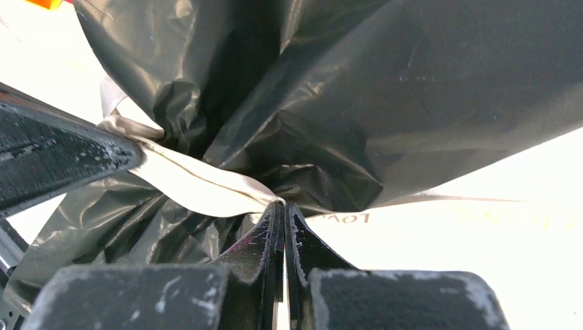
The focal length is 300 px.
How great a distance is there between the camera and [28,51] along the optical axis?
292 mm

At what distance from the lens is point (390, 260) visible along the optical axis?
19.0 cm

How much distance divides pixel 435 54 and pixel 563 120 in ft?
0.246

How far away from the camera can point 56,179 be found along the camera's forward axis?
0.435 feet

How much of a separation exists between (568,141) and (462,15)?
88 mm

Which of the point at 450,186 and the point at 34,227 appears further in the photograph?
the point at 34,227

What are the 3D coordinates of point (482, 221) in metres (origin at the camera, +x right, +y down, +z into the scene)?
(0.111, 0.032, 0.172)

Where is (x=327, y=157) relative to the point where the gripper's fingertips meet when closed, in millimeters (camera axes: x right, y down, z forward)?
(25, -26, 29)

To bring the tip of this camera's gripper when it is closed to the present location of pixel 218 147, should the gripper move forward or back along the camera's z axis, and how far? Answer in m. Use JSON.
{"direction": "forward", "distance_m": 0.020}

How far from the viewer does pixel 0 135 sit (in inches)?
4.66

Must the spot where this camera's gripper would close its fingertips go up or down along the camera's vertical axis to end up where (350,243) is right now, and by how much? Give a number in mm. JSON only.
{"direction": "down", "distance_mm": 30}

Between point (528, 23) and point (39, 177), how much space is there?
9.84 inches

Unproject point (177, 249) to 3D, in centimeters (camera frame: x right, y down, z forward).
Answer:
(-8.5, 6.1, 22.0)

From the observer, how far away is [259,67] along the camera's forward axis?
17.7 centimetres

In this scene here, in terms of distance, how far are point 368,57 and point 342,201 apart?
0.279 feet

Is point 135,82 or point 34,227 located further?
point 34,227

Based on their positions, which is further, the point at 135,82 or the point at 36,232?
the point at 36,232

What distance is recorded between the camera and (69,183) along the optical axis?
136mm

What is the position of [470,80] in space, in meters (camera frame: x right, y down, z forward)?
(0.099, -0.048, 0.163)

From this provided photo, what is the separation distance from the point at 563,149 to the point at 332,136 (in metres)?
0.124

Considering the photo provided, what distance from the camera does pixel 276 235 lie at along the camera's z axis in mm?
100

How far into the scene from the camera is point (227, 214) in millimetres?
163

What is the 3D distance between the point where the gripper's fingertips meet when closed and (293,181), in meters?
0.032

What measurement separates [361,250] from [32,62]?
1.164 feet

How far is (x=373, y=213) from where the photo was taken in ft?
0.631
